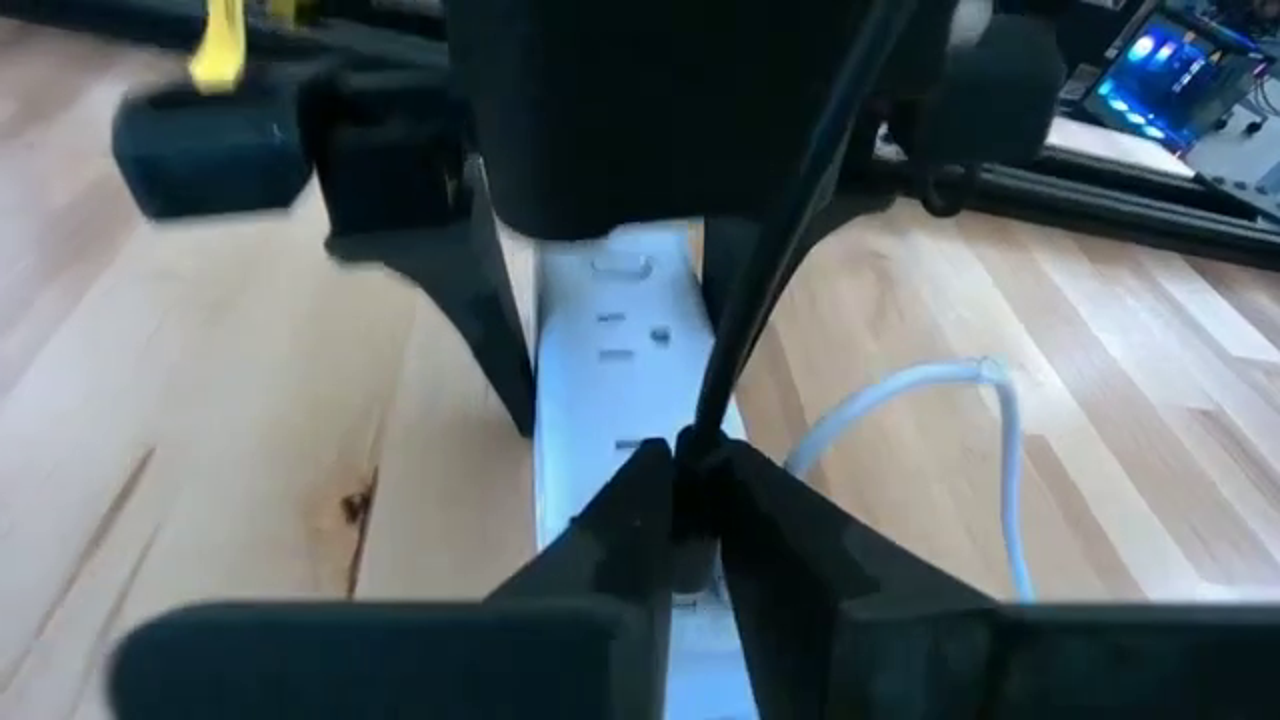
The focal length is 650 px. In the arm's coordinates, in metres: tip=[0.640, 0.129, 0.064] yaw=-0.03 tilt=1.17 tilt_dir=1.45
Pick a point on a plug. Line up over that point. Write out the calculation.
Plug: pixel (689, 445)
Where the gripper would land: (619, 631)
Offset right in the image ≈ -0.003 m
Offset up in the image ≈ 0.000 m
Image right, in the arm's axes = (cos(yaw), sin(yaw)) = (cos(-0.03), sin(-0.03)) = (1.000, -0.030)
Image up, in the arm's axes = (-sin(yaw), cos(yaw)) = (0.030, 1.000)
Move = offset right × image right + offset up × image up = -0.003 × (1.000, -0.030) + 0.000 × (0.030, 1.000) = (-0.003, 0.000) m
Goal = tip + move = (0.640, 0.129) + (-0.003, 0.000) = (0.637, 0.129) m
Length of the move = √((-0.003)² + 0.000²) = 0.003 m
Lined up before moving (within 0.02 m)? 0.003 < 0.02, so yes
